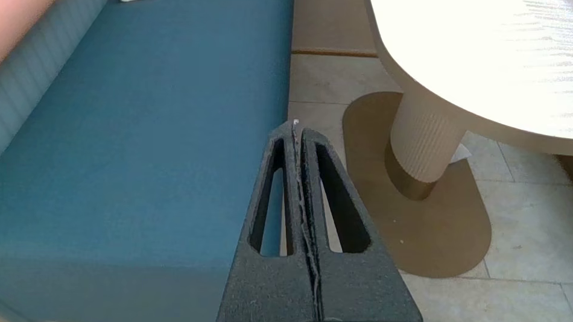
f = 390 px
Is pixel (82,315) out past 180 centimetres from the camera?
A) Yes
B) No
B)
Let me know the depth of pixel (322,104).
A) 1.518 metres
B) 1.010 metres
A)
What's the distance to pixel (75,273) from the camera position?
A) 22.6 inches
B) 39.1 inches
A)
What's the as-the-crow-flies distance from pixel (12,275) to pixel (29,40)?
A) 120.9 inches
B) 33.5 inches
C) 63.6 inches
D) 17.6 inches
D)
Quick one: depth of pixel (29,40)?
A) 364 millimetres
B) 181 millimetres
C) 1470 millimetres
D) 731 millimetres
D)
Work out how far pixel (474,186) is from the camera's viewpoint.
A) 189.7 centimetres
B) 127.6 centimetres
B)
